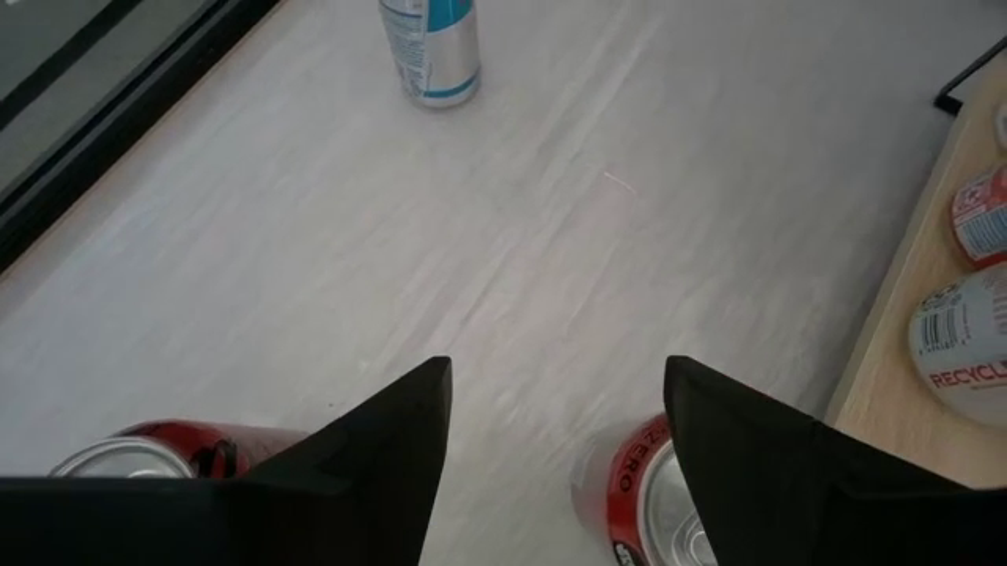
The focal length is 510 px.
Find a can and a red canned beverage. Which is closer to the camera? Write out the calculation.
Can: pixel (446, 87), depth ≈ 30.6 cm
Red canned beverage: pixel (981, 197), depth ≈ 23.4 cm
Comparison: 23.4 < 30.6
Closer to the camera: red canned beverage
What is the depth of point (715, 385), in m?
0.088
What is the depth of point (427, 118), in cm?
32.6
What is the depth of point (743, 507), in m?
0.076
